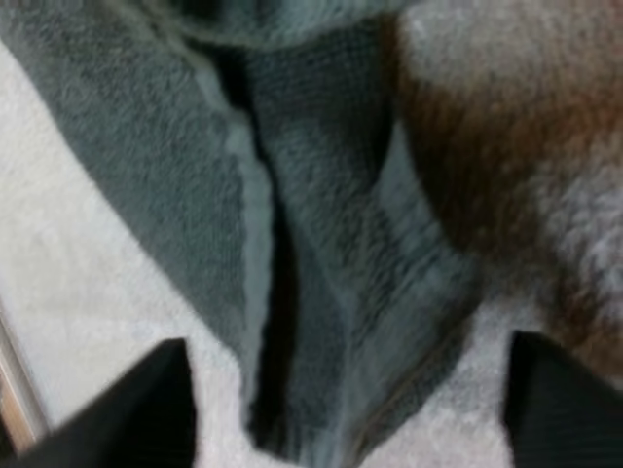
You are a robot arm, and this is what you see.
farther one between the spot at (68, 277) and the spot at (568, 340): spot at (68, 277)
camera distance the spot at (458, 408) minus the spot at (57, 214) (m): -0.136
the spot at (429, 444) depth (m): 0.176
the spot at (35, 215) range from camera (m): 0.319
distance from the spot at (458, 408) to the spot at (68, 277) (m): 0.230
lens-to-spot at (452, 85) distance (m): 0.135
